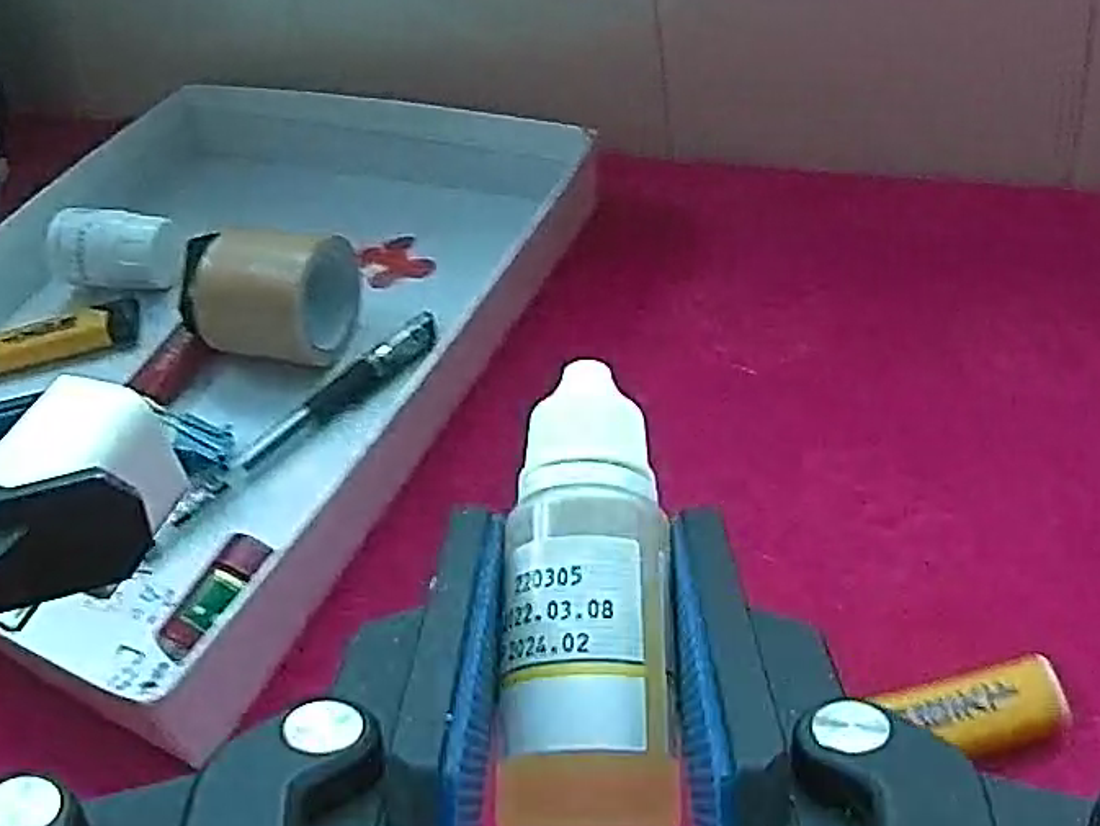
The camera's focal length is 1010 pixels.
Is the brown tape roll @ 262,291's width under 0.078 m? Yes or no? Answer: Yes
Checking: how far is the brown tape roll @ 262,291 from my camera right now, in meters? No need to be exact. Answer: Approximately 0.36 m
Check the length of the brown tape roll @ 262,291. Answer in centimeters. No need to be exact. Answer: Approximately 7 cm
